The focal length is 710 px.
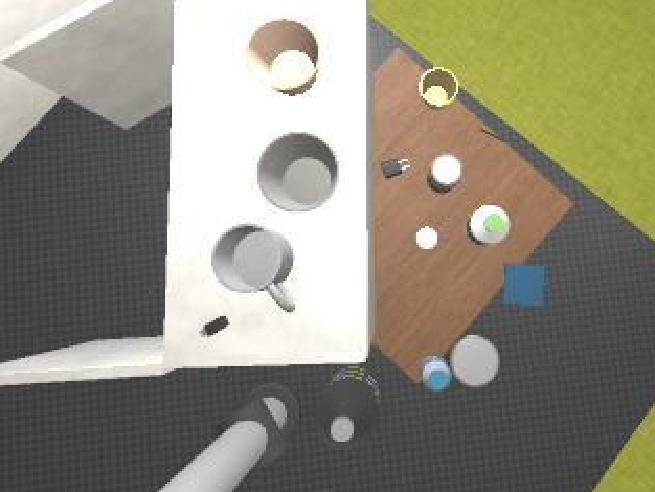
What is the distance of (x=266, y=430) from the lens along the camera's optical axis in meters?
1.084

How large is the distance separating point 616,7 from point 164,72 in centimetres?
153.7

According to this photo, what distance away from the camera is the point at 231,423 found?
42.36 inches

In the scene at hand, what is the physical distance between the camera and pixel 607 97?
6.741 feet

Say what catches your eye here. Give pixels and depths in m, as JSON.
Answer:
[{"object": "can", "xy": [473, 361], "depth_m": 1.225}, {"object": "tile", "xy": [524, 283], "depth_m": 1.247}, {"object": "cup", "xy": [283, 55], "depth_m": 0.873}, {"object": "mug", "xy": [254, 262], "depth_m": 0.868}]

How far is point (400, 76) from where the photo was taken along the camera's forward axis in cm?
128.7

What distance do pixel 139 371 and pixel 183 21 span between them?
0.423m

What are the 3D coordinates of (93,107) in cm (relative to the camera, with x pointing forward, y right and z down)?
(116.8, -36.7, -22.2)

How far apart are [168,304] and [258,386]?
423mm

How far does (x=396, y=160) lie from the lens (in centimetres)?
126.7

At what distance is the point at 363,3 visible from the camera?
2.856 ft

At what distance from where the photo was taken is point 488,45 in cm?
209.4

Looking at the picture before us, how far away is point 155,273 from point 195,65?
0.523m

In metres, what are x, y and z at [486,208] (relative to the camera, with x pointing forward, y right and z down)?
(1.158, 0.265, -0.062)

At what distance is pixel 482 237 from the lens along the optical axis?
1156 millimetres
